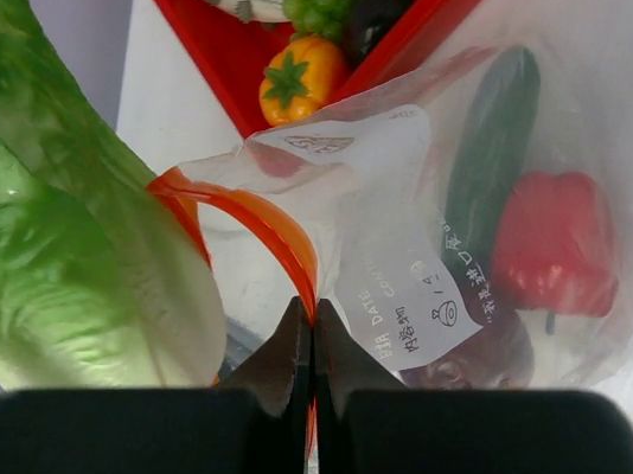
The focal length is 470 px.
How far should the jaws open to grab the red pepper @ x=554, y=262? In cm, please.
About 7.9 cm, judging by the image.
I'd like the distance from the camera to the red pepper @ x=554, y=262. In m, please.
0.288 m or so.
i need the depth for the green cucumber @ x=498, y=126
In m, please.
Approximately 0.309 m.
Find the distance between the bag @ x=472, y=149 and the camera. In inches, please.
Roughly 12.0 in from the viewpoint.
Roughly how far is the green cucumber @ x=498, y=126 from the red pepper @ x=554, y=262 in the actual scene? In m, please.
I'd say 0.096 m.
